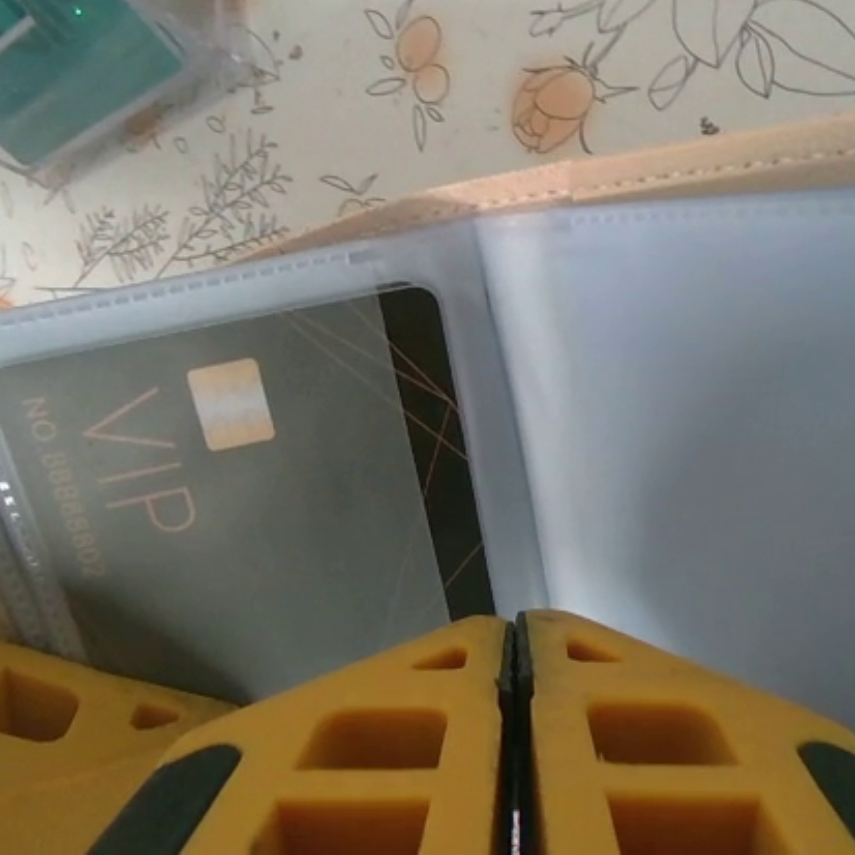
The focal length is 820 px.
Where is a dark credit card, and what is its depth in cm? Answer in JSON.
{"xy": [249, 487], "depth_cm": 10.5}
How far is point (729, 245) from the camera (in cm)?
8.6
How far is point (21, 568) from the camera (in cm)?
10.1
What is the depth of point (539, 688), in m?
0.07
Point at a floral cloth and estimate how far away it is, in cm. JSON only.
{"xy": [460, 17], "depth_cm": 17.6}
